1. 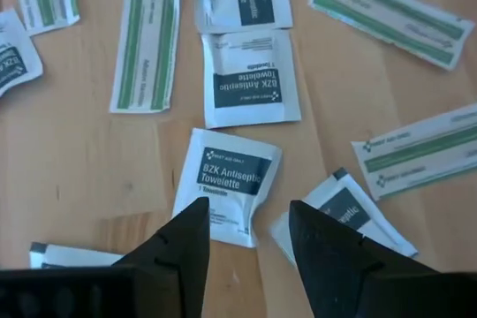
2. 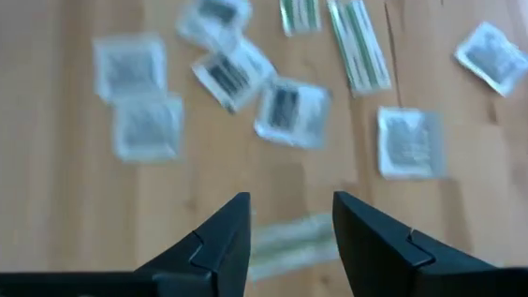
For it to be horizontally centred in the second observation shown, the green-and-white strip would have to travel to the left.
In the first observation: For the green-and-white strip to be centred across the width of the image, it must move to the right.
